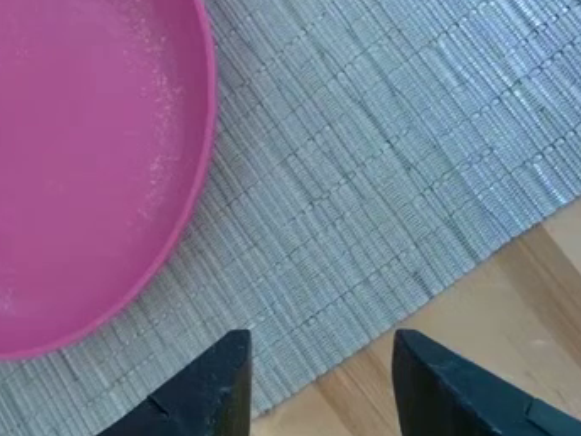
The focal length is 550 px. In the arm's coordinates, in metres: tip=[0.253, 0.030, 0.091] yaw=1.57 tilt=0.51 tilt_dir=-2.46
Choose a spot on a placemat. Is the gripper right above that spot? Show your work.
Placemat: at (448, 90)
Where the gripper would land: (398, 325)
Offset right in the image ≈ 0.018 m
Offset up in the image ≈ 0.083 m
Image right, in the arm's axes = (cos(yaw), sin(yaw)) = (cos(1.57), sin(1.57)) = (0.001, 1.000)
Image up, in the arm's axes = (-sin(yaw), cos(yaw)) = (-1.000, 0.001)
Move = offset right × image right + offset up × image up = 0.018 × (0.001, 1.000) + 0.083 × (-1.000, 0.001) = (-0.083, 0.018) m
Target = tip + move = (0.253, 0.030) + (-0.083, 0.018) = (0.170, 0.048) m
Distance to move = √((-0.083)² + 0.018²) = 0.085 m
Lined up (within 0.02 m)? 0.085 ≥ 0.02, so no
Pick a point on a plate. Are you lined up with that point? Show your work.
Plate: at (9, 97)
Where the gripper would land: (398, 325)
Offset right in the image ≈ -0.163 m
Offset up in the image ≈ 0.095 m
Image right, in the arm's axes = (cos(yaw), sin(yaw)) = (cos(1.57), sin(1.57)) = (0.001, 1.000)
Image up, in the arm's axes = (-sin(yaw), cos(yaw)) = (-1.000, 0.001)
Move = offset right × image right + offset up × image up = -0.163 × (0.001, 1.000) + 0.095 × (-1.000, 0.001) = (-0.095, -0.163) m
Target = tip + move = (0.253, 0.030) + (-0.095, -0.163) = (0.158, -0.133) m
Distance to move = √((-0.095)² + (-0.163)²) = 0.189 m
Lined up (within 0.02 m)? 0.189 ≥ 0.02, so no
